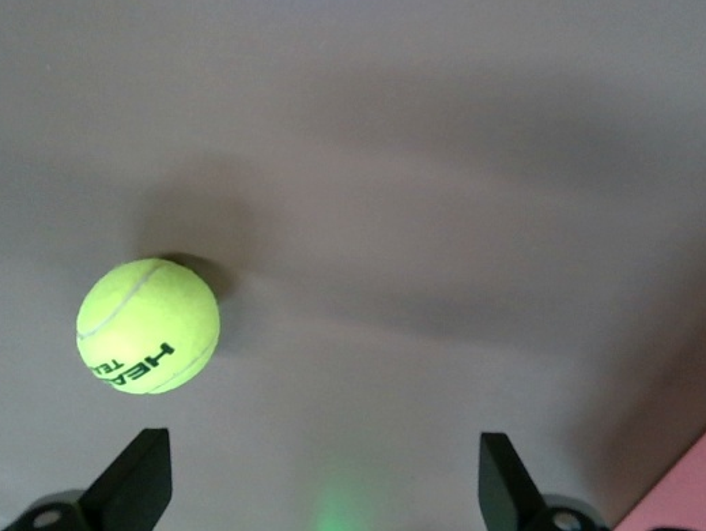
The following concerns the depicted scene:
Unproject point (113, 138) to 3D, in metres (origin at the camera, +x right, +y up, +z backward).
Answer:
(-0.110, 0.059, -0.241)

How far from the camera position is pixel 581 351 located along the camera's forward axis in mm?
296

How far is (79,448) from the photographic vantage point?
373 millimetres

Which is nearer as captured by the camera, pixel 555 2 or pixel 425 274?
pixel 555 2

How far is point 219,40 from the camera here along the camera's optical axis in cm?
21.4

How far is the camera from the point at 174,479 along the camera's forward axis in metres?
0.387

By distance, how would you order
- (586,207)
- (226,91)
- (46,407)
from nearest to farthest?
(226,91) < (586,207) < (46,407)

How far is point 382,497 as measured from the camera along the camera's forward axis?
385 millimetres

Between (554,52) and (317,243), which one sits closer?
(554,52)

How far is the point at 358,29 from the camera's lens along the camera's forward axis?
20.9 centimetres

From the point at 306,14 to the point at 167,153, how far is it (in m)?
0.091

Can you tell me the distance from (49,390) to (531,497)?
0.325 metres

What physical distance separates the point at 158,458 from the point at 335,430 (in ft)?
0.697

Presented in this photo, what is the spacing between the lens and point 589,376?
307 mm

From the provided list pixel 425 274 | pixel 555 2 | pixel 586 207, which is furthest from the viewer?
pixel 425 274

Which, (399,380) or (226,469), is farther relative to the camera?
(226,469)

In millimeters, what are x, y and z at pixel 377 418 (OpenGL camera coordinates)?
(16, -97, -337)

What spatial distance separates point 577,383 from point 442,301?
0.103 m

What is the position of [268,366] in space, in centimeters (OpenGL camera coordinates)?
(-5.0, -6.0, -31.8)

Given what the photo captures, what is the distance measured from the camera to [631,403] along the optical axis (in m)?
0.318

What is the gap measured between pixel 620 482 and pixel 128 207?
36.0 cm

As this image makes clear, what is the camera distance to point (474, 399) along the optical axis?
0.323 meters

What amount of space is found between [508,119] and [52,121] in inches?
8.04
